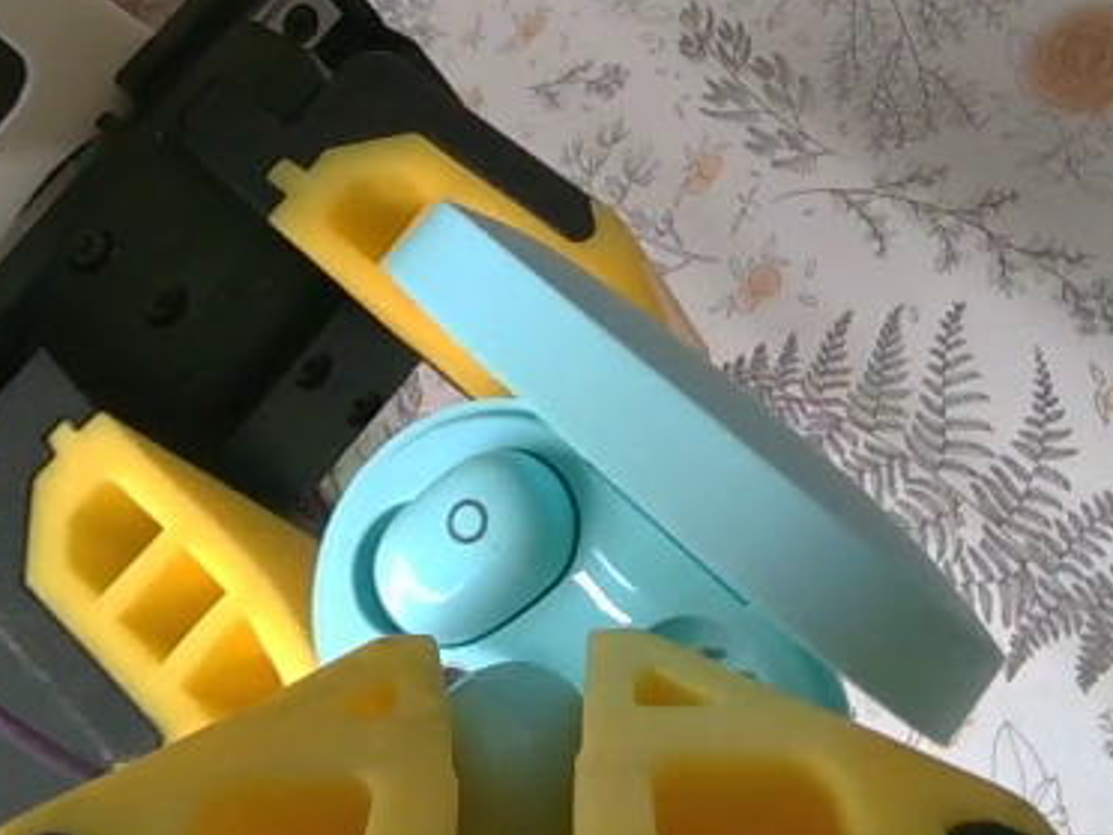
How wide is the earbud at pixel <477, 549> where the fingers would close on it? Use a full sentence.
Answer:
The breadth of the earbud at pixel <477, 549> is about 0.015 m.
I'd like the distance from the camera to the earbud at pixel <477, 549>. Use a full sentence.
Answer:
Judging by eye, the earbud at pixel <477, 549> is 0.110 m from the camera.
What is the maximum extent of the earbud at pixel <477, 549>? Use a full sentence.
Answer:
Measured end to end, the earbud at pixel <477, 549> is approximately 0.022 m.
